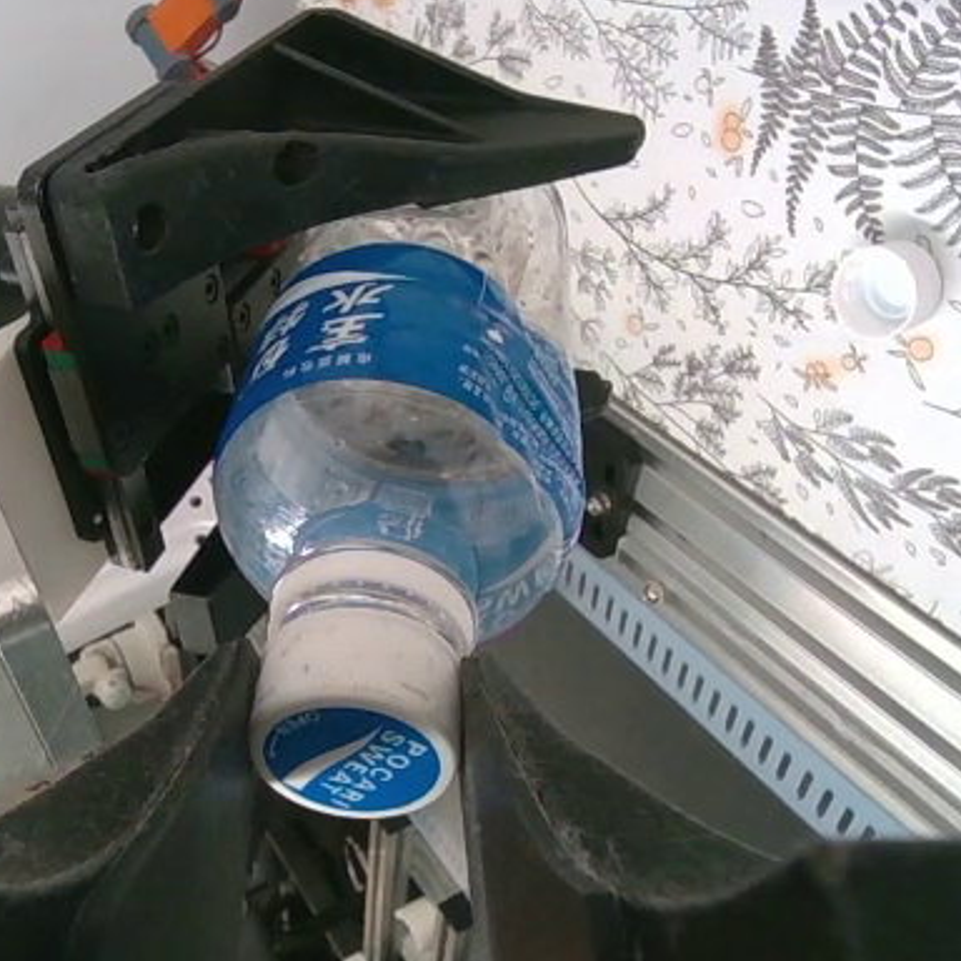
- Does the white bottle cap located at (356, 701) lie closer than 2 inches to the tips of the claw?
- Yes.
